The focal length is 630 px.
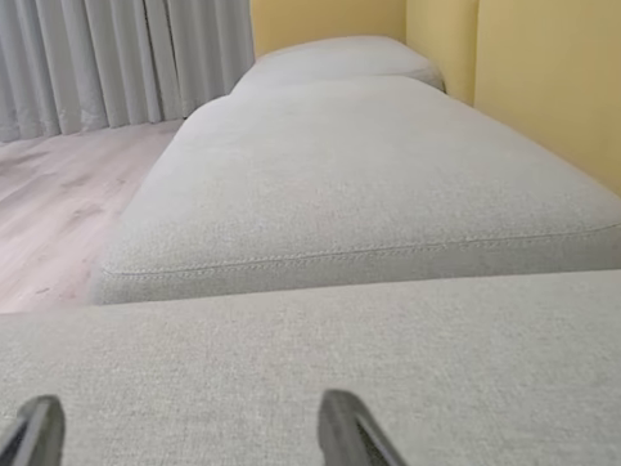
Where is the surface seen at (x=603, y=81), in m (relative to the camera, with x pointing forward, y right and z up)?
(0.860, 0.333, 0.168)

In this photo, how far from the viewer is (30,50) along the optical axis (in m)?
3.71

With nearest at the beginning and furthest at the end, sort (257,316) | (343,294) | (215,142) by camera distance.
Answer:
(257,316)
(343,294)
(215,142)

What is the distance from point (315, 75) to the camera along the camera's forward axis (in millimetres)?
1889

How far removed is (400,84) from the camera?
56.05 inches

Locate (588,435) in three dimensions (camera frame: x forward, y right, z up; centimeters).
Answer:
(26.7, 11.0, -8.1)

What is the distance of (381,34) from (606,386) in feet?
8.68

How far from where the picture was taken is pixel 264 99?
4.427 ft

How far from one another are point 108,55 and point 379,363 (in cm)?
375.0

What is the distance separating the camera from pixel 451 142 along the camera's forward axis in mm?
861

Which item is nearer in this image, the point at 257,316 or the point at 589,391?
the point at 589,391

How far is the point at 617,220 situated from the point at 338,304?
0.37m

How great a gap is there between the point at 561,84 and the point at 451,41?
0.81 m

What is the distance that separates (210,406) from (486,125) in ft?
2.55

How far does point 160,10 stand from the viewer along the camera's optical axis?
3656 mm

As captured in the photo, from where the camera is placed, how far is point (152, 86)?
12.366 ft

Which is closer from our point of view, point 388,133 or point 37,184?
point 388,133

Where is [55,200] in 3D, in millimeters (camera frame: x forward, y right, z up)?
(2303, -940, 134)

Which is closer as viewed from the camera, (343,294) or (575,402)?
(575,402)

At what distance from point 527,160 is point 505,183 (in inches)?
3.91

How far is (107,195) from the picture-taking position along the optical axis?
7.541 feet

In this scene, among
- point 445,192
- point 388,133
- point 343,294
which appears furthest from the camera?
point 388,133

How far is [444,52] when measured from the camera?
187.7 centimetres
